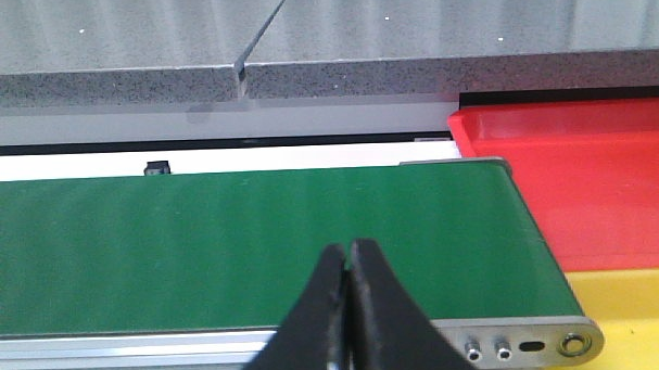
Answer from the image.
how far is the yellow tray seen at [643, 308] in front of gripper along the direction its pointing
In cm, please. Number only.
17.9
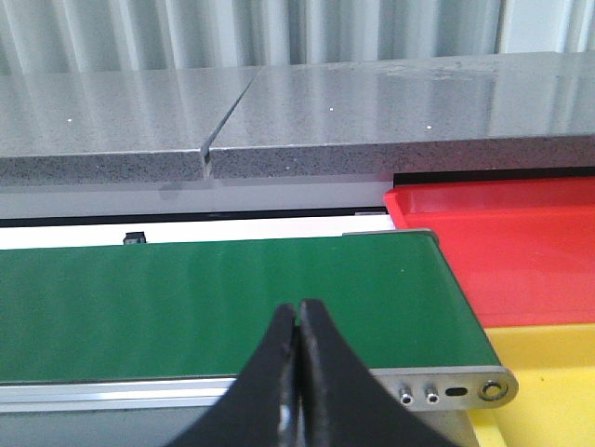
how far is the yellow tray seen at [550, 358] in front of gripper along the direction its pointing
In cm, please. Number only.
17.8
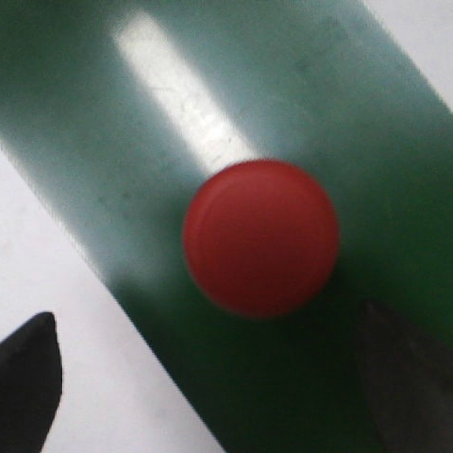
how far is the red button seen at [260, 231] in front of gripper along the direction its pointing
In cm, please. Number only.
0.8
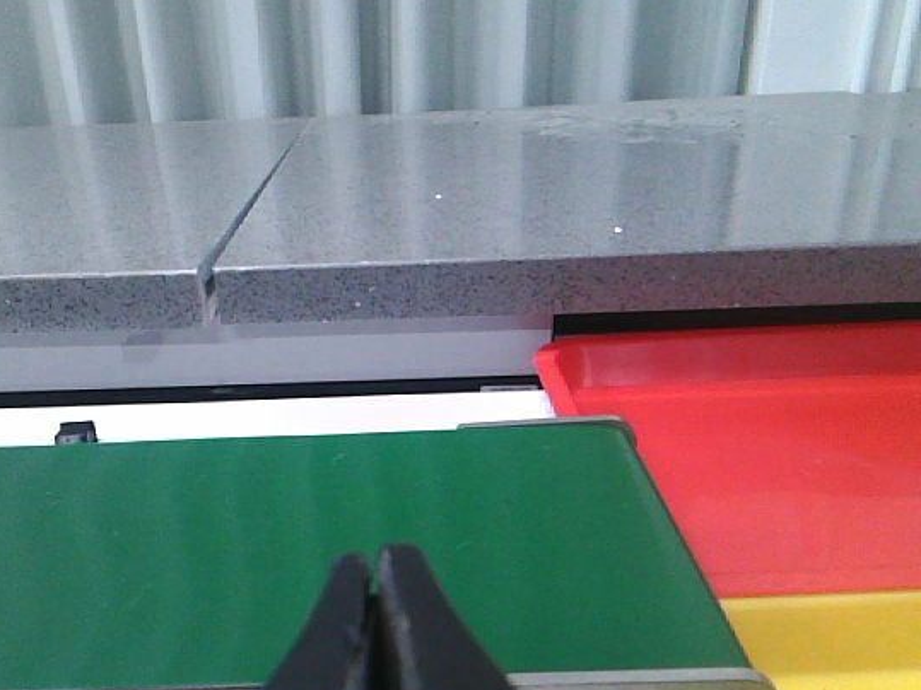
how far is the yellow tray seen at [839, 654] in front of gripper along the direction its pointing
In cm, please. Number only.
17.7
